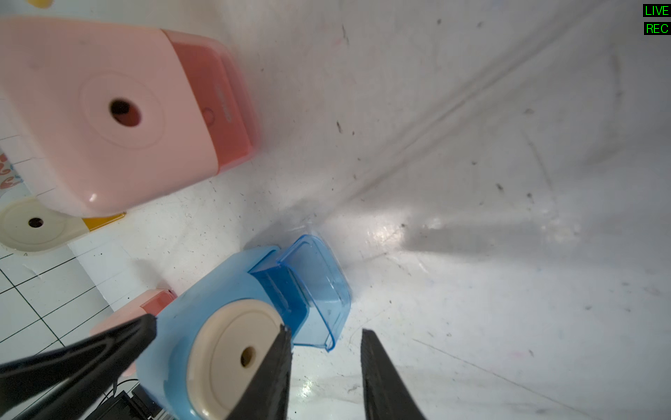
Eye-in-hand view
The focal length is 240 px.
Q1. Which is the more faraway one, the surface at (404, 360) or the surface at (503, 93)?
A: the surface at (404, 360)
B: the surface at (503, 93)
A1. A

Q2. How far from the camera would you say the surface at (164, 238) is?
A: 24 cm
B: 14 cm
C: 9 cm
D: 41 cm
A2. A

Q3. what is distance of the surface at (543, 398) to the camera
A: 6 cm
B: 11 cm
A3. B

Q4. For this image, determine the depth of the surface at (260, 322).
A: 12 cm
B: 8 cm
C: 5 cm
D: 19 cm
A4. A

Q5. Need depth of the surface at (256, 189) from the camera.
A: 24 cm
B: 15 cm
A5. B

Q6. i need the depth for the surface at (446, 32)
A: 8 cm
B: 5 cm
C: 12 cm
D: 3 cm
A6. A

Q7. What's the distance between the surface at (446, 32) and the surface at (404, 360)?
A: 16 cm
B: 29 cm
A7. A

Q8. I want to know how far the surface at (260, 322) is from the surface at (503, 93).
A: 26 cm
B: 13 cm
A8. B

